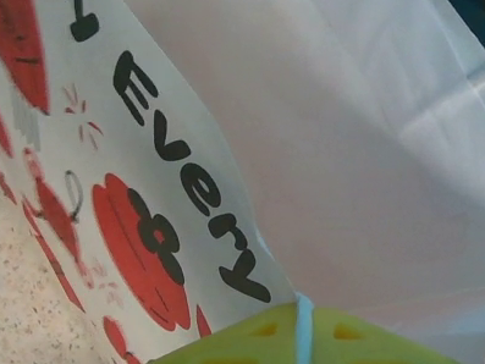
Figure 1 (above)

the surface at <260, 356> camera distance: 7.3 centimeters
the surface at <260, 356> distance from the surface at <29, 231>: 29.2 centimeters
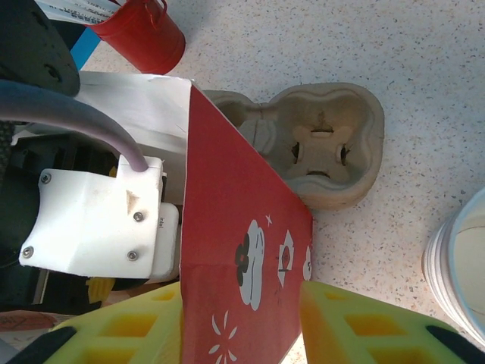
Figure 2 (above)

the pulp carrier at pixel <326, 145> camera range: 29.0 centimeters
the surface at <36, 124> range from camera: 17.6 centimeters
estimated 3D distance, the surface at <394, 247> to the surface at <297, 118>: 16.1 centimeters
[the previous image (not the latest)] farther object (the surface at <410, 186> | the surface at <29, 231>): the surface at <29, 231>
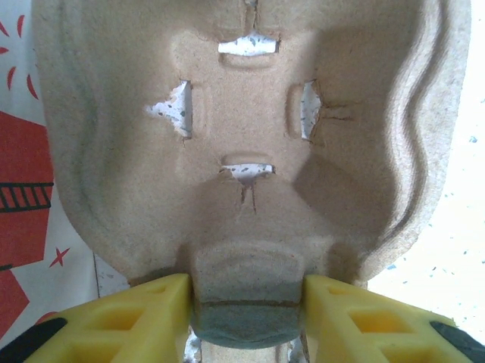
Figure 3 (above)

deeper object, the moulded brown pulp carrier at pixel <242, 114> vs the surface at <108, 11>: the moulded brown pulp carrier at pixel <242, 114>
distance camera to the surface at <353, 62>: 9.2 centimeters
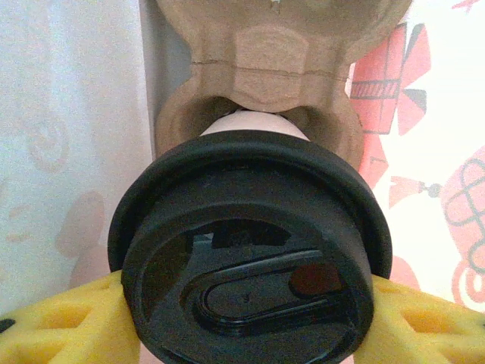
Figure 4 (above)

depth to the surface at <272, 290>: 7.7 centimeters
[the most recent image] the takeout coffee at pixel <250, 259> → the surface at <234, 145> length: 2.8 centimeters
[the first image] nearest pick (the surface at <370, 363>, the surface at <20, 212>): the surface at <370, 363>
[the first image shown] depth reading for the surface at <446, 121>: 20.7 centimeters
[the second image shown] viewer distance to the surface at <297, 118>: 29.1 centimeters
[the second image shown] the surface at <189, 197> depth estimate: 8.2 centimeters
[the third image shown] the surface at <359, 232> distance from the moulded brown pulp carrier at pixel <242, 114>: 6.1 centimeters
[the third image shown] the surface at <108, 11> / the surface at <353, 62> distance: 7.1 centimeters
